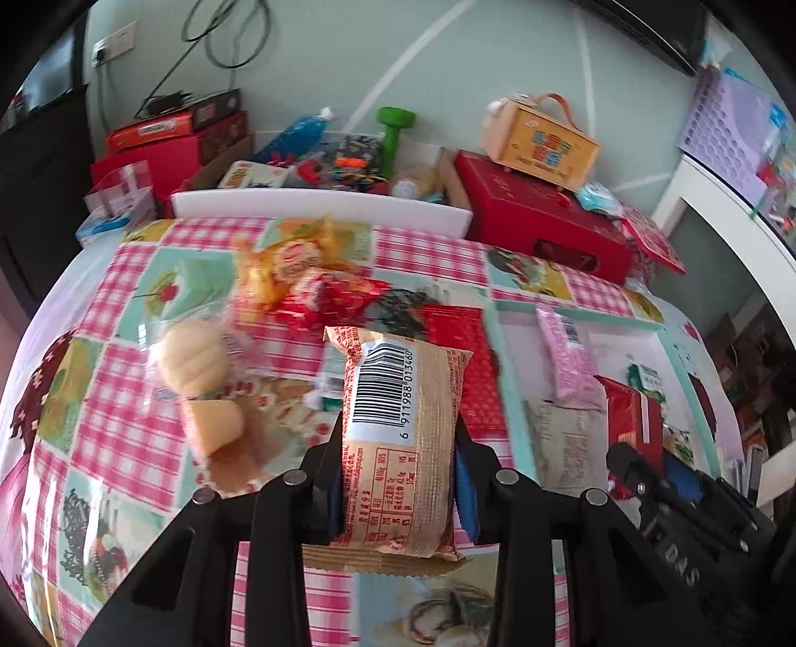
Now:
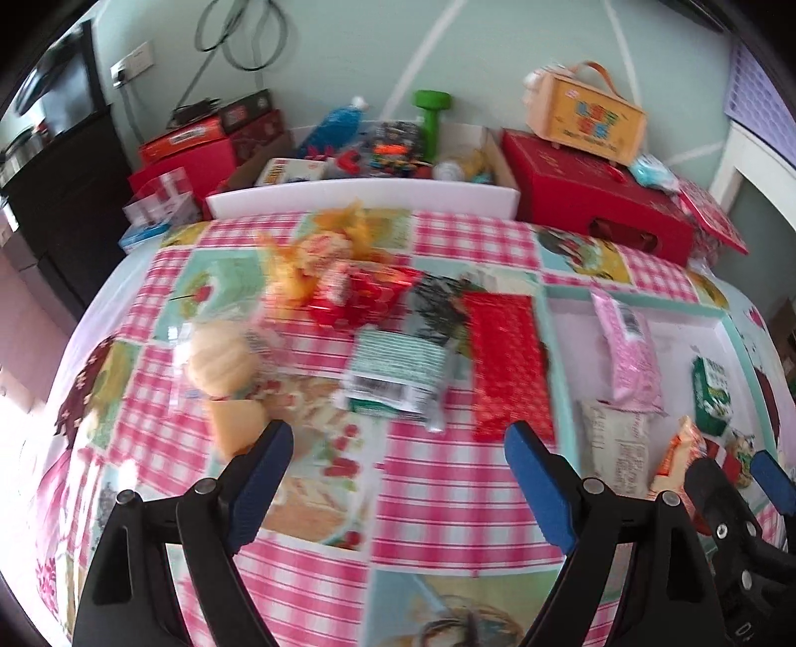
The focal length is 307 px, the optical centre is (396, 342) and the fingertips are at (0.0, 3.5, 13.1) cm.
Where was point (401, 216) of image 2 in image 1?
[364, 230]
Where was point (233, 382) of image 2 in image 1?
[206, 383]
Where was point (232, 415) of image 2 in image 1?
[211, 416]
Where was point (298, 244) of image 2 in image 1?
[273, 249]
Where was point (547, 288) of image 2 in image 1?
[496, 302]
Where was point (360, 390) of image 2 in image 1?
[334, 390]
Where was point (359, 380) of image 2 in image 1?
[333, 381]
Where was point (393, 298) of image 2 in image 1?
[362, 306]
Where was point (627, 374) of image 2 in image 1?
[569, 377]
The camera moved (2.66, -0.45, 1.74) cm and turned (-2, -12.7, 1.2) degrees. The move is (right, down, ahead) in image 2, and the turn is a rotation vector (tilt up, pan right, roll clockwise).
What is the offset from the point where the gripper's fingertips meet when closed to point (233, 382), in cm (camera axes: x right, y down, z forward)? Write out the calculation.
Same point in image 1: (206, 383)
Lens distortion: too large to triangulate
Estimated depth ≈ 19.1 cm
Right of the camera ≈ -11.4 cm
Down from the camera ≈ 2.8 cm
From the fingertips = (right, down, depth) - fingertips = (-11.4, 2.8, 19.1) - (0.0, 3.5, 13.1) = (-11.4, -0.7, 6.0) cm
Between the fingers? no
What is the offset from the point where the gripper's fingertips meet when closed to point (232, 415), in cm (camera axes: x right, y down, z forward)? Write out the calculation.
Same point in image 1: (211, 416)
Lens distortion: significant, but it mostly cancels in the depth
Without the rotation = (211, 416) rotated by (2, 12.7, -1.2) degrees = (296, 401)
Shift in x = 296 - 232 = 64 px
Pixels from centre = 296 - 396 = -100 px
Depth = (focal length × move right - pixels from centre × move ahead) / shift = (307 × 2.66 - (-100) × 1.74) / 64 = (816.62 - (-174)) / 64 = 990.62 / 64 = 15.5 cm
Right of the camera ≈ -9.5 cm
Down from the camera ≈ 4.2 cm
From the fingertips = (right, down, depth) - fingertips = (-9.5, 4.2, 15.5) - (0.0, 3.5, 13.1) = (-9.5, 0.7, 2.4) cm
Between the fingers? no
